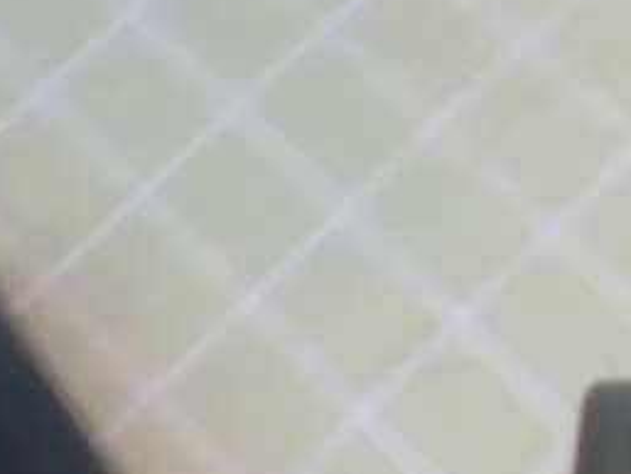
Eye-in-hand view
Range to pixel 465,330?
roughly 45.6cm
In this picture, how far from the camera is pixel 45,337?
roughly 44.9cm
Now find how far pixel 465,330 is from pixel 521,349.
roughly 1.7cm
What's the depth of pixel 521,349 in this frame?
roughly 45.5cm
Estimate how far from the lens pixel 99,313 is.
roughly 45.3cm
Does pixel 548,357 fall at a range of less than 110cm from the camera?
yes
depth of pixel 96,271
roughly 45.7cm
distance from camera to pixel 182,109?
roughly 47.5cm
